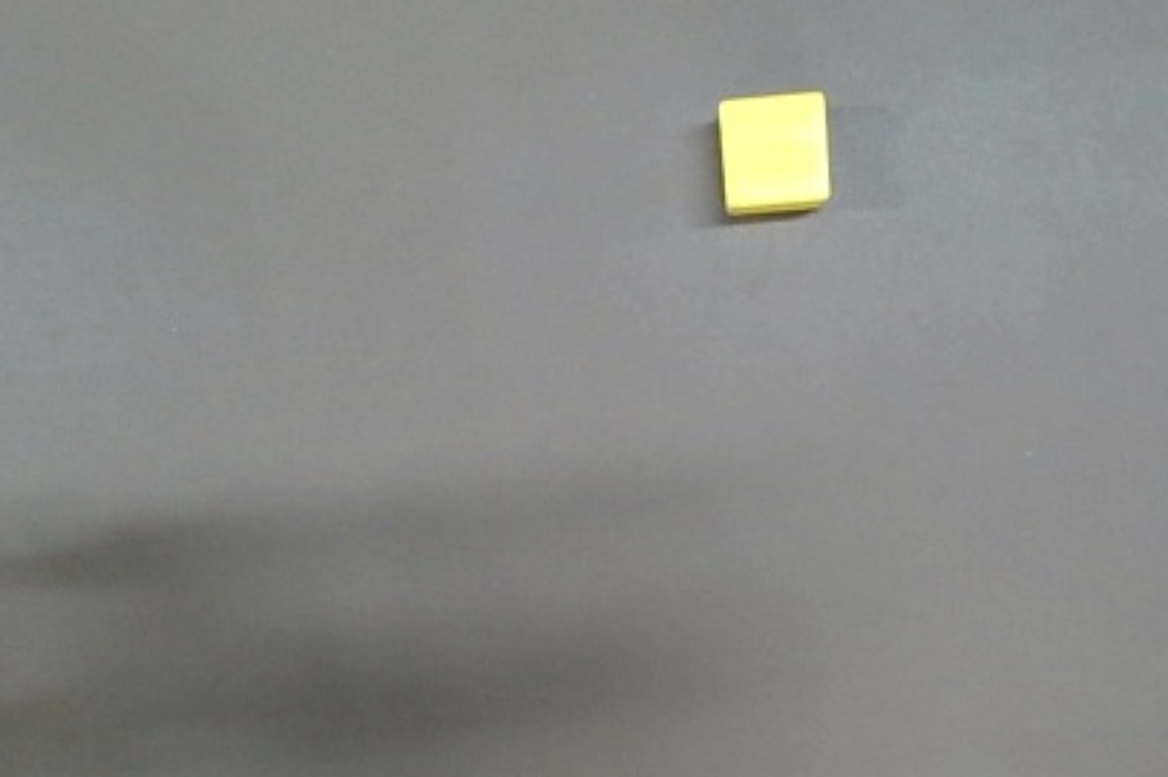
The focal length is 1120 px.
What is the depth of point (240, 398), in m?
0.590
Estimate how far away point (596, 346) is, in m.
0.582
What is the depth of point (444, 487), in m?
0.599
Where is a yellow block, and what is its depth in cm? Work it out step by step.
Location: (775, 139)
Endpoints: (771, 95), (780, 210)
Size in the image = sqrt((780 - 771)^2 + (210 - 95)^2) = 115 px
True size ≈ 5.1 cm
Depth = focal length * true size / size in the image = 1120 * 5.1 / 115 = 49.7 cm
